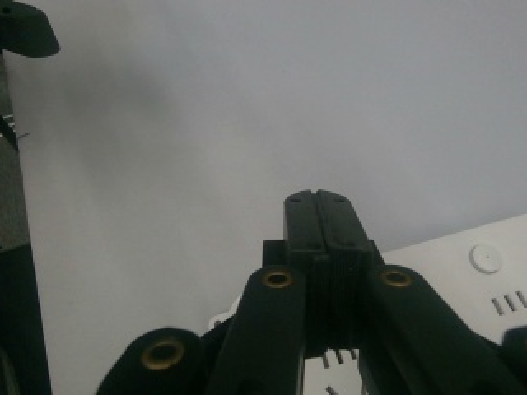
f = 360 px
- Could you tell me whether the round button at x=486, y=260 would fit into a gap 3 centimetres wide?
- Yes.
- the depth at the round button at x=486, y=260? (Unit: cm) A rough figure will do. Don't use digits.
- Eighteen centimetres.
